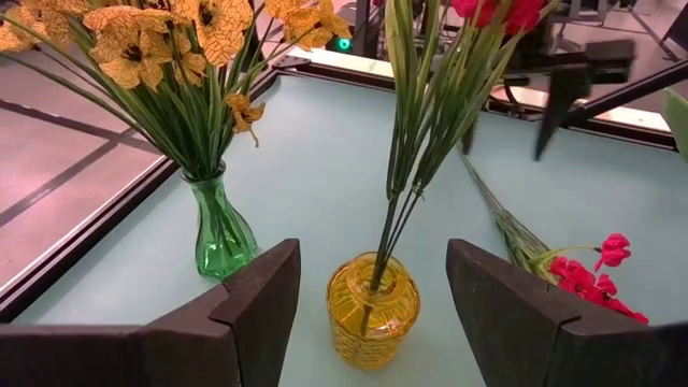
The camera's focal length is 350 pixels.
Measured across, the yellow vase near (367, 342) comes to 2.7 in.
